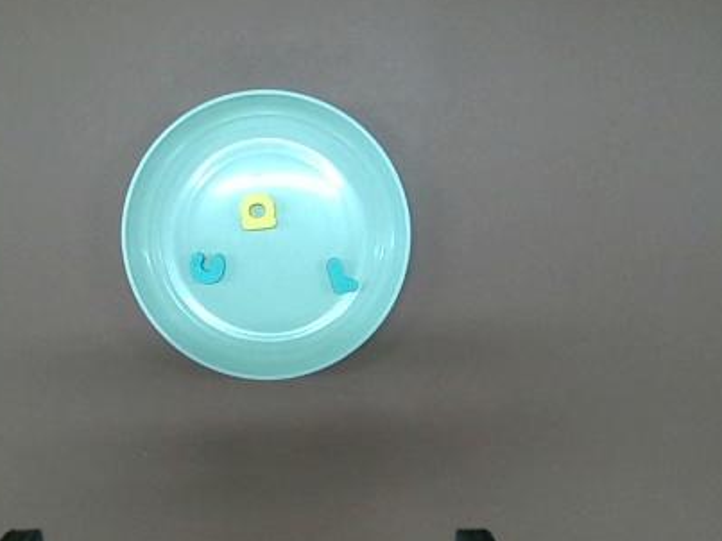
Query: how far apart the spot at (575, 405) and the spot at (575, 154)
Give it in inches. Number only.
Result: 7
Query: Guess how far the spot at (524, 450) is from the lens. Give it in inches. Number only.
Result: 20
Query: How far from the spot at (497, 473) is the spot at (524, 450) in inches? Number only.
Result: 1
